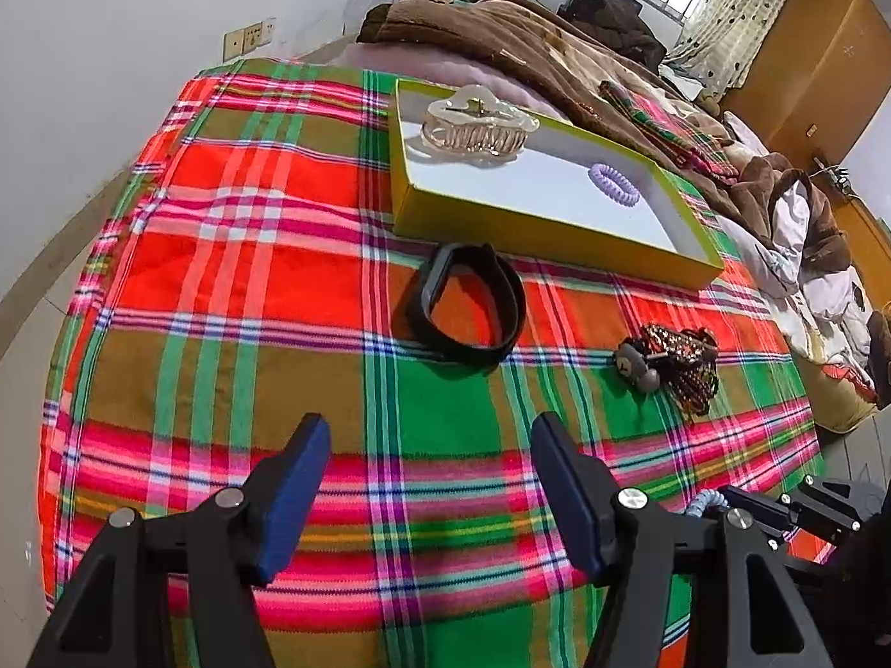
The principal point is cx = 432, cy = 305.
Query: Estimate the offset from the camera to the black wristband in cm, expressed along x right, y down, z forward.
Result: (3.0, -2.9, 20.4)
